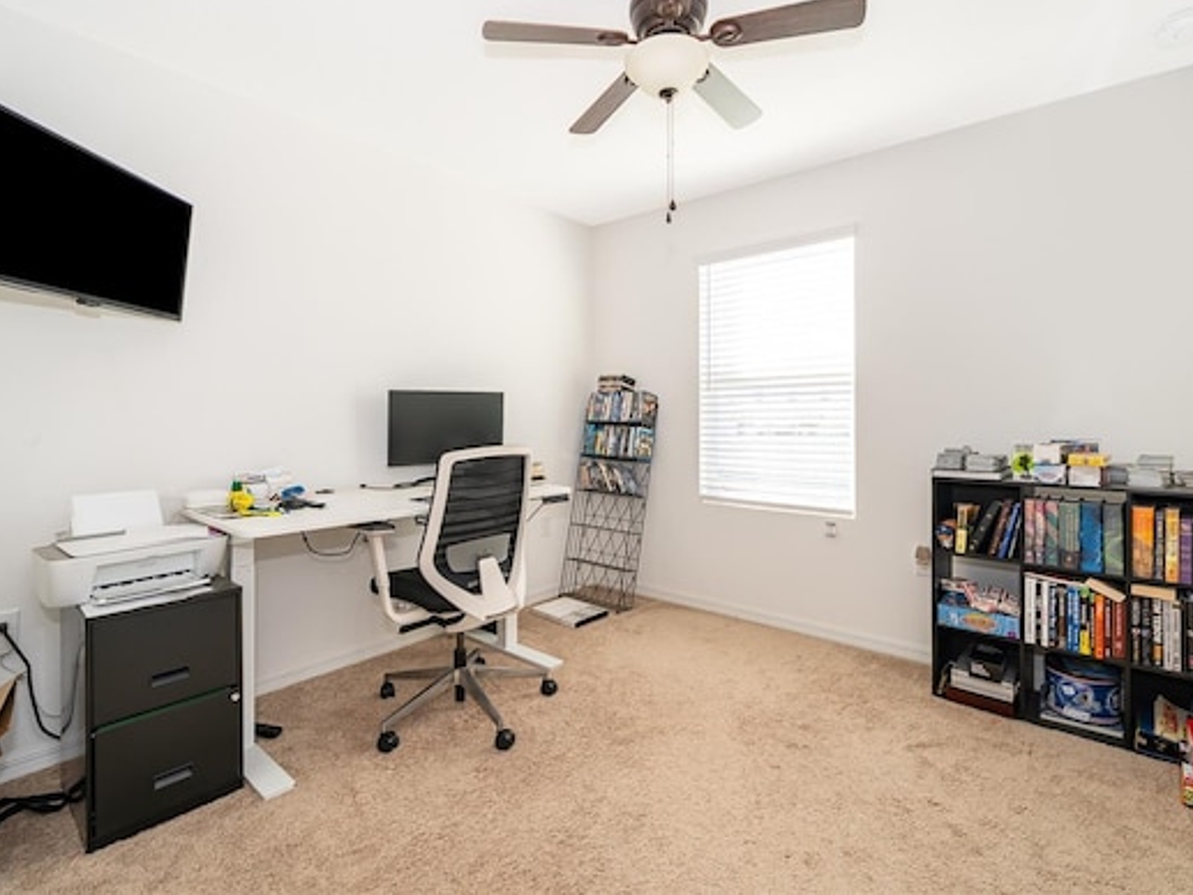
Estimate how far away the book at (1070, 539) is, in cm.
239.6
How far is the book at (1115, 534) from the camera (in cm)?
232.0
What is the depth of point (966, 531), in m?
2.660
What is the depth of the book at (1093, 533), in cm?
236.3
